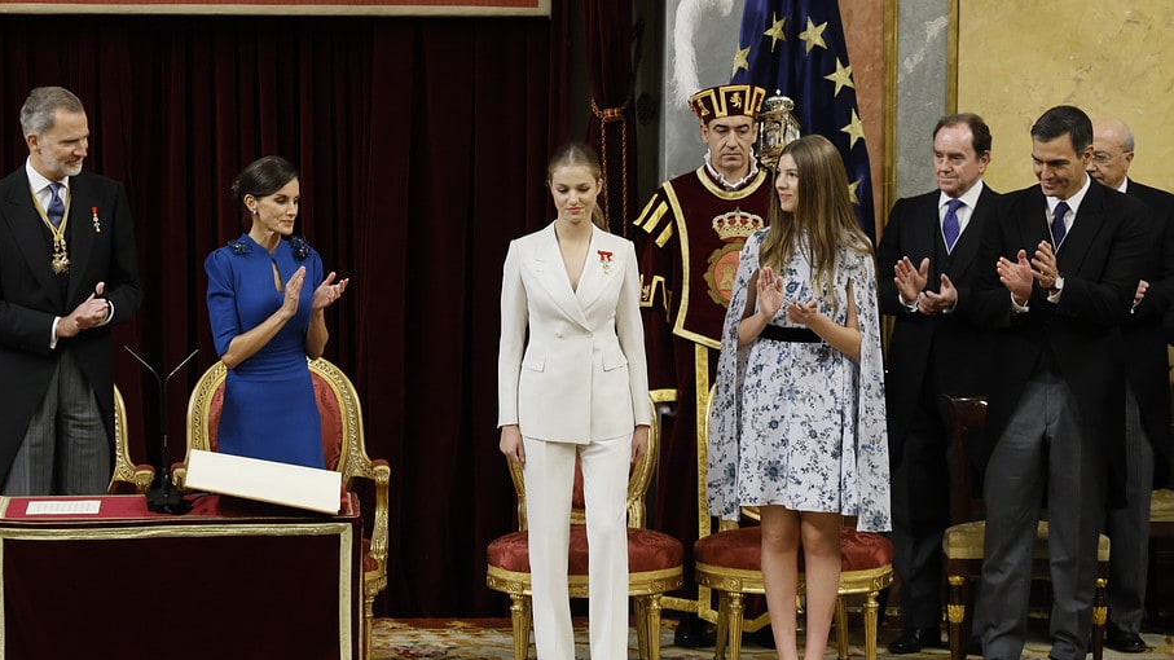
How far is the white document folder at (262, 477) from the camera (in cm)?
807.0
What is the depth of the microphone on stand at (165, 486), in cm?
817.2
